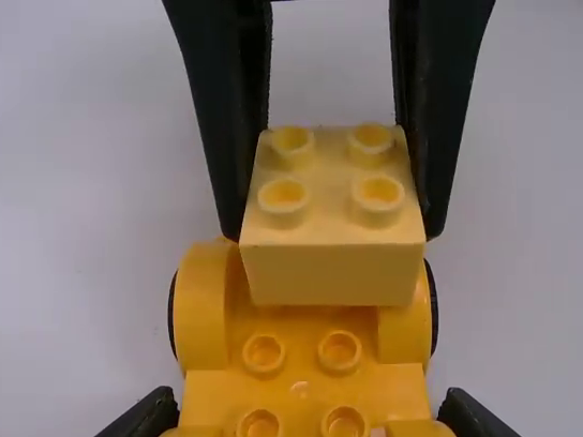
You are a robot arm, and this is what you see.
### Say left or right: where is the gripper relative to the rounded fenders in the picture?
Right.

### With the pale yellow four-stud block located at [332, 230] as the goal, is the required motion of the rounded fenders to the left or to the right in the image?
Right.

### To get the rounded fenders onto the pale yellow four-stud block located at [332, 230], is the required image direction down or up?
Up.

